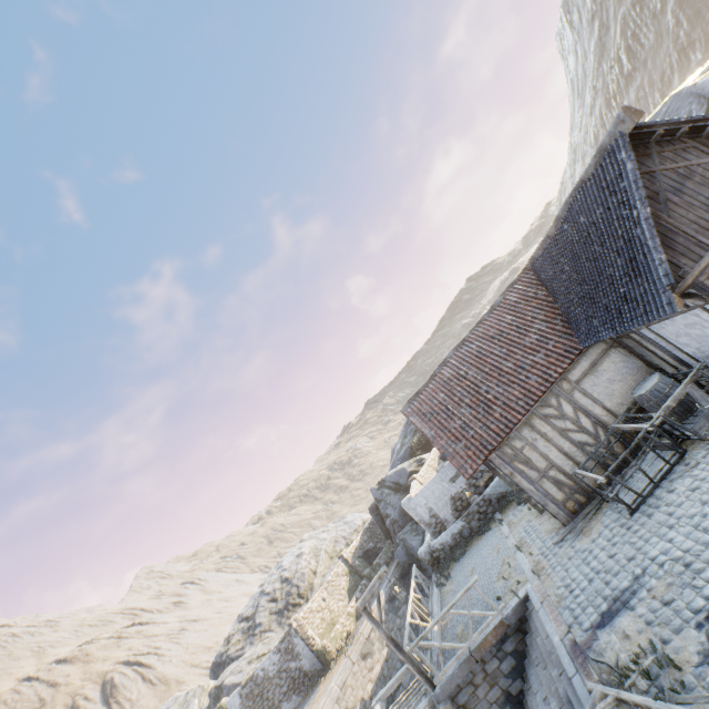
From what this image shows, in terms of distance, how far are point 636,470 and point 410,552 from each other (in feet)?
62.7

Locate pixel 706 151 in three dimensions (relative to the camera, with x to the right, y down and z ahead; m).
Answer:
(7.14, -4.12, 7.19)

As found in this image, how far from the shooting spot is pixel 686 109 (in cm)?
1931

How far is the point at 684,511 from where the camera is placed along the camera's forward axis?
7.32m

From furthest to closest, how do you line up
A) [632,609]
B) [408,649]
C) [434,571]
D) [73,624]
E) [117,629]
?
1. [73,624]
2. [117,629]
3. [434,571]
4. [408,649]
5. [632,609]

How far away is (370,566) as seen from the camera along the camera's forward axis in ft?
89.6

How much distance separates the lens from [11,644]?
62094mm

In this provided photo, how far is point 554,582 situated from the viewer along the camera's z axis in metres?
9.13

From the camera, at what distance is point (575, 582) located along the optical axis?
8.48 meters

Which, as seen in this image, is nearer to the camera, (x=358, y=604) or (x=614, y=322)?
(x=614, y=322)

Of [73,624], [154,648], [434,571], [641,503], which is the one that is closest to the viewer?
[641,503]

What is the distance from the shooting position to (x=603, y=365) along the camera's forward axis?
1073 centimetres

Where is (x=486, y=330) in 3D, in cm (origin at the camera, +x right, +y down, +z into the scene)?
(522, -94, 1397)

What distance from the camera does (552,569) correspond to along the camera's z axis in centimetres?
959

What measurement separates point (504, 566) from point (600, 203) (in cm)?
1129

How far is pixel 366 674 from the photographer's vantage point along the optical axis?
60.6 ft

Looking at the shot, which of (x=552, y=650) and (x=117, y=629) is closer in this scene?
(x=552, y=650)

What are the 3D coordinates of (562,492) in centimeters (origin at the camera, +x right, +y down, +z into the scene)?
(614, 408, 1048)

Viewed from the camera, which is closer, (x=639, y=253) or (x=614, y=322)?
(x=639, y=253)

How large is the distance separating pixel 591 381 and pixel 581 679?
7.32 metres

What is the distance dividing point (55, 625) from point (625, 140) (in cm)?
10357

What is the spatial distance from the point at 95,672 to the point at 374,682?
2089 inches

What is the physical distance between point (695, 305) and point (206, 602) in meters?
90.5
